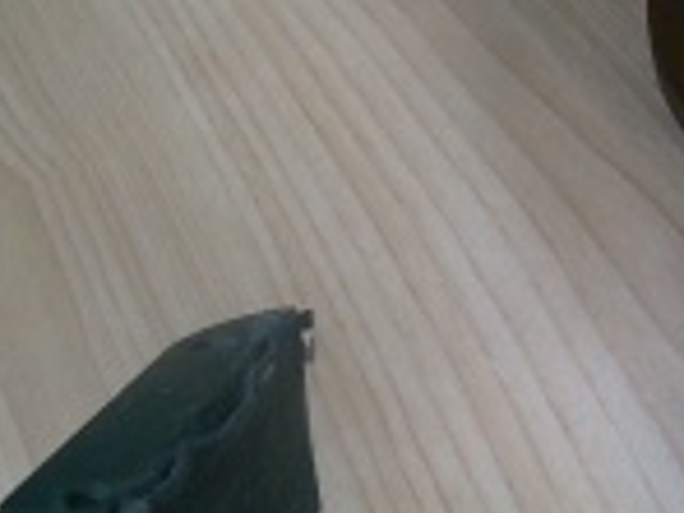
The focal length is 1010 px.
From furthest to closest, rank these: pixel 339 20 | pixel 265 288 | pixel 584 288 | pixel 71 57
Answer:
pixel 71 57
pixel 339 20
pixel 265 288
pixel 584 288

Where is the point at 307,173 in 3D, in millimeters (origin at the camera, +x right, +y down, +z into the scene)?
(-6, -19, 236)

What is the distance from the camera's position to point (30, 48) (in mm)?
288

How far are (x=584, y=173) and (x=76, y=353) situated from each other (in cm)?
11.5

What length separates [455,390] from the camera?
19.7 centimetres

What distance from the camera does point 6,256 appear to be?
0.255 metres

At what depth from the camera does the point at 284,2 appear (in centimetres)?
26.6

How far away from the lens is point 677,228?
196mm

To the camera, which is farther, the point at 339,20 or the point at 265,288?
the point at 339,20

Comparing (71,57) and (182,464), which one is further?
(71,57)

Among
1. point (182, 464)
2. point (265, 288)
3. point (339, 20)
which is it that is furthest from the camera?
point (339, 20)

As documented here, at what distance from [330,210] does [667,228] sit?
2.94 inches

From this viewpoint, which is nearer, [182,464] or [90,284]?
[182,464]

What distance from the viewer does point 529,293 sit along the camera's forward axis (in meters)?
0.201

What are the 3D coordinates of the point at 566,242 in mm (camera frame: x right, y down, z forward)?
(46, -3, 204)

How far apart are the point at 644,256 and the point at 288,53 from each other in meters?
0.106

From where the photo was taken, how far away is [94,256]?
0.806ft

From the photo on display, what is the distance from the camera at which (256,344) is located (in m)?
0.093

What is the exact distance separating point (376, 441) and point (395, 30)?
0.104m

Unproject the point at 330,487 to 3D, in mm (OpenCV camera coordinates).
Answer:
(-2, 44, 196)

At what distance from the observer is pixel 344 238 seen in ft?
0.735

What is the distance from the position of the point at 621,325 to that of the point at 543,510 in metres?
0.039

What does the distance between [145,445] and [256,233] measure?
15.8 cm
